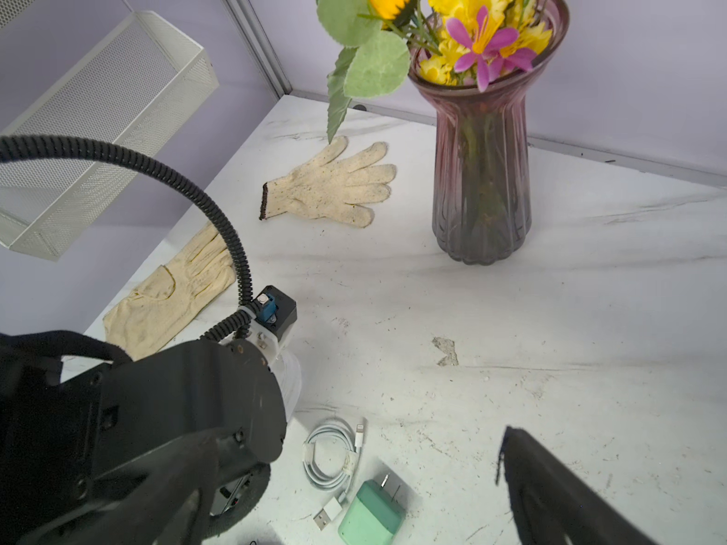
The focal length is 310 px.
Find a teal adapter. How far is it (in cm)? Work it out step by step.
Location: (375, 515)
Endpoints: (351, 504), (398, 529)
Span in pixels = √((398 − 351)² + (529 − 504)²) = 53 px
Actual span ≈ 4.3 cm
Depth = focal length × actual span ÷ span in pixels = 310 × 4.3 ÷ 53 = 25.2 cm
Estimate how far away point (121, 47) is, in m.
0.445
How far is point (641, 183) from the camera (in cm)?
33.9
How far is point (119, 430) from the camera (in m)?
0.116
